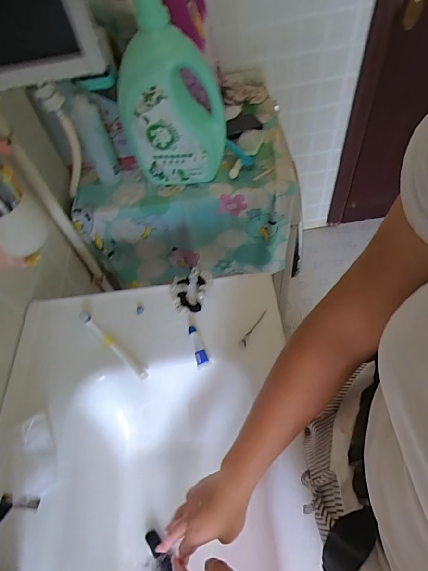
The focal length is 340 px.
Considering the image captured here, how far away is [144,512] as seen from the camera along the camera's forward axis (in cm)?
56.3

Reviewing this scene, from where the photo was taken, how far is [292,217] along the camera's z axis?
89.5 centimetres

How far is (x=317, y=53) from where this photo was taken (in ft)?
3.726

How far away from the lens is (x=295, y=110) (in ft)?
4.173

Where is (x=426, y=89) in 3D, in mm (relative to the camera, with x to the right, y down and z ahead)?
(784, -723, 1264)

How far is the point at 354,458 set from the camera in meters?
0.318

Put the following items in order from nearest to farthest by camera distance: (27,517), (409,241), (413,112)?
(409,241) < (27,517) < (413,112)

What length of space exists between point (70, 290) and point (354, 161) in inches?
50.99

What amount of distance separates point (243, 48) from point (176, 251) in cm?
70.6

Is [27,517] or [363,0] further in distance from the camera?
[363,0]

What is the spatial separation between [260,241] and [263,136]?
0.917 feet

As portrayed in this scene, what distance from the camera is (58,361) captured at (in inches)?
23.29

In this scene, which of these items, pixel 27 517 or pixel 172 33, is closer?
pixel 27 517

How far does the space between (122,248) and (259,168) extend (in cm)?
41.9

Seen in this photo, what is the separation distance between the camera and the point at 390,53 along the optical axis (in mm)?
1126

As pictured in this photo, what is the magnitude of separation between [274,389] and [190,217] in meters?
0.575

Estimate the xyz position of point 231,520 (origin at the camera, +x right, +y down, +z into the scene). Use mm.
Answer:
(21, 286, 416)

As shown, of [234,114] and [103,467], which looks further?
[234,114]

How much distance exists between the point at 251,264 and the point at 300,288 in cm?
66.7

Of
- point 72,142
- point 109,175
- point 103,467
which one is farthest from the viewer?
point 109,175

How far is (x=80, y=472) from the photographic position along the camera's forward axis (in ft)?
1.738

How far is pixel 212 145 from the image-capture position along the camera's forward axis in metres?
0.783

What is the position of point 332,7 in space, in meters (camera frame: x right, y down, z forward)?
(0.348, -0.817, 1.009)
